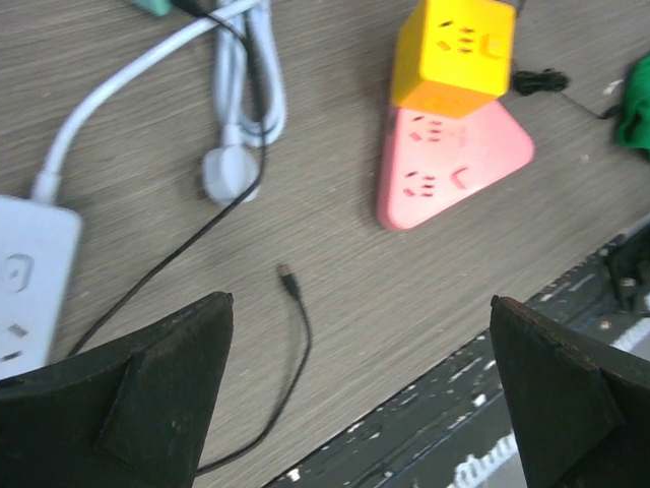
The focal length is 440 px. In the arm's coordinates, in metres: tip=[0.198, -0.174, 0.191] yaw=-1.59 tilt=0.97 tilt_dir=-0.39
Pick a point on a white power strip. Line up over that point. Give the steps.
White power strip: pixel (16, 269)
Spot straight below the gripper: (246, 273)
Gap right in the image ≈ -0.124 m
Gap up in the image ≈ 0.006 m
Image right, in the arm's axes = (cos(yaw), sin(yaw)) = (cos(-1.59), sin(-1.59)) = (-0.019, -1.000)
Image up, in the arm's axes = (-sin(yaw), cos(yaw)) = (1.000, -0.019)
Move = gap right · image right + gap up · image up = -0.124 · (-0.019, -1.000) + 0.006 · (1.000, -0.019) = (0.008, 0.124) m
Target = tip + move = (0.198, -0.174) + (0.008, 0.124) = (0.206, -0.050) m
Distance to move = √(0.008² + 0.124²) = 0.124 m
Lined up already (within 0.02 m)? 0.124 ≥ 0.02, so no
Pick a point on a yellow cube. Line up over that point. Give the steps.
Yellow cube: pixel (452, 56)
Spot straight below the gripper: (246, 273)
Gap right in the image ≈ 0.102 m
Gap up in the image ≈ 0.134 m
Image right, in the arm's axes = (cos(yaw), sin(yaw)) = (cos(-1.59), sin(-1.59)) = (-0.019, -1.000)
Image up, in the arm's axes = (-sin(yaw), cos(yaw)) = (1.000, -0.019)
Move = gap right · image right + gap up · image up = 0.102 · (-0.019, -1.000) + 0.134 · (1.000, -0.019) = (0.132, -0.105) m
Target = tip + move = (0.198, -0.174) + (0.132, -0.105) = (0.330, -0.279) m
Distance to move = √(0.132² + (-0.105)²) = 0.169 m
Lined up already (within 0.02 m)? 0.169 ≥ 0.02, so no
